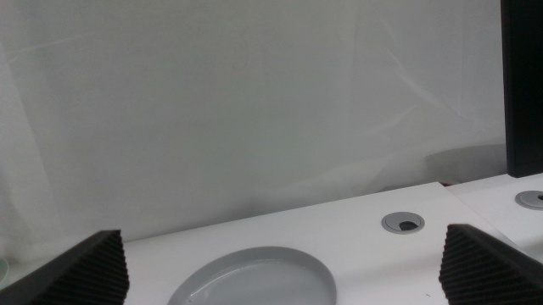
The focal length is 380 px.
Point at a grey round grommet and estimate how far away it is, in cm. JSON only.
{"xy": [400, 223], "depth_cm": 53.9}
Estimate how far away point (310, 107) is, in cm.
60.1
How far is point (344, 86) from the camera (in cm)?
60.2
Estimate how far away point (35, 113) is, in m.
0.542
